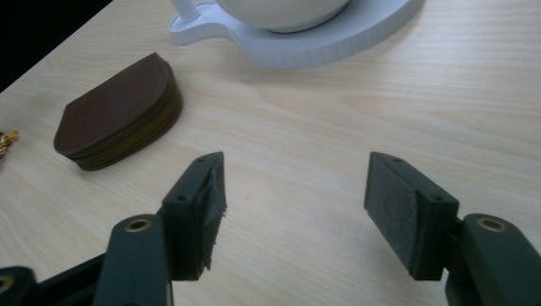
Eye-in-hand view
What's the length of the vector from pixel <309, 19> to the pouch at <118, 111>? 15.8 cm
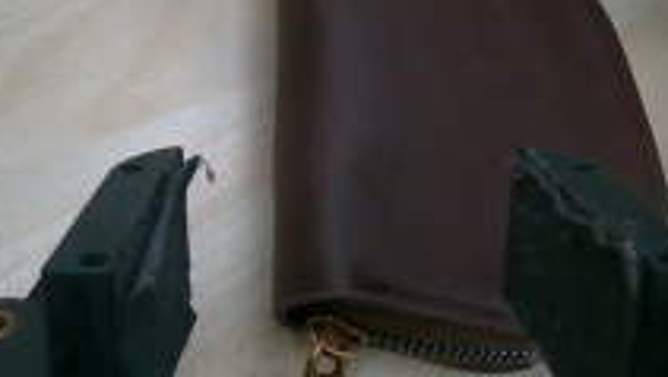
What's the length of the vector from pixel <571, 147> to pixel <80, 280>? 11.6 cm
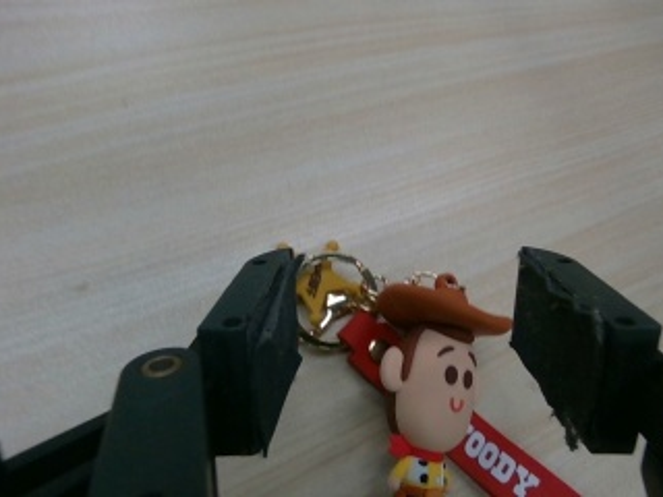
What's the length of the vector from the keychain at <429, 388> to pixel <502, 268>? 6.8 cm
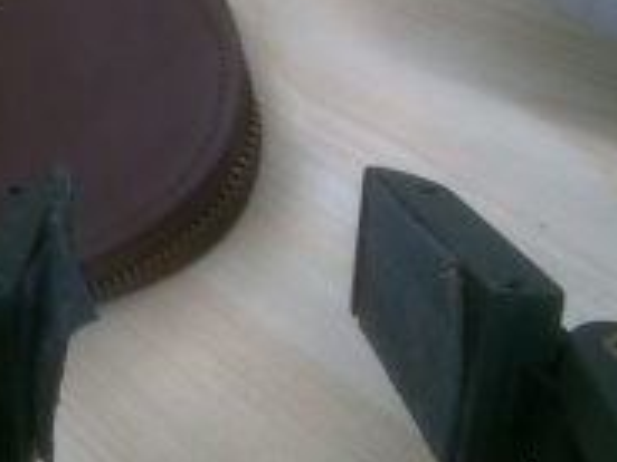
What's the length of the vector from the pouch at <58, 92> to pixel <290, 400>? 8.2 cm
